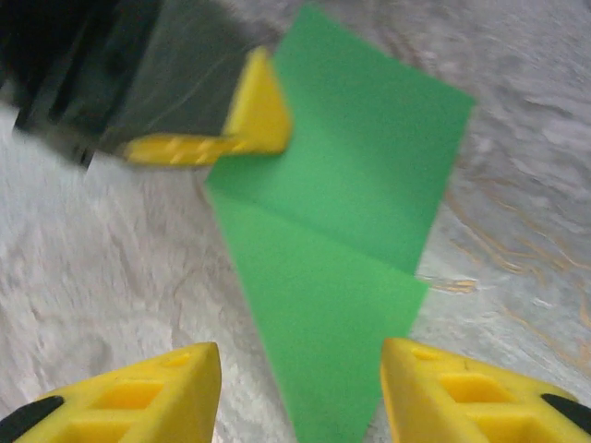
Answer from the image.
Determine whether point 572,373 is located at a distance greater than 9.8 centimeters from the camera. yep
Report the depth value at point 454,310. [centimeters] 15.1 centimeters
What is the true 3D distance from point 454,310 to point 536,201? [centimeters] 6.2 centimeters
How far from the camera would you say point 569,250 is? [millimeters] 148 millimeters
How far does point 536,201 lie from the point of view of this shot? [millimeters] 158 millimeters
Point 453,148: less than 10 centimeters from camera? nope
